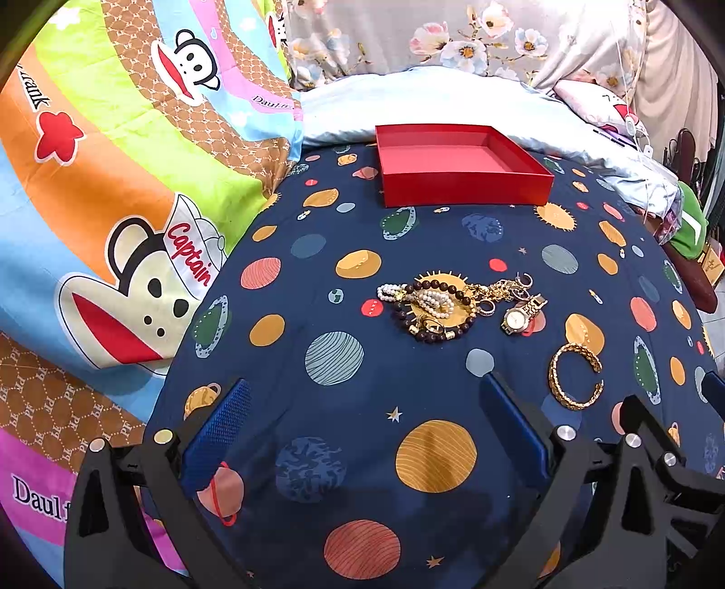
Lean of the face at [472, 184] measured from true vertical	0 degrees
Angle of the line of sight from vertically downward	41 degrees
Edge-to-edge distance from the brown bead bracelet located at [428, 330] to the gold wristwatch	2.5 centimeters
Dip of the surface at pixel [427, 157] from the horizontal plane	1 degree
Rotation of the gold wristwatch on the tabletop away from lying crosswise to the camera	30 degrees
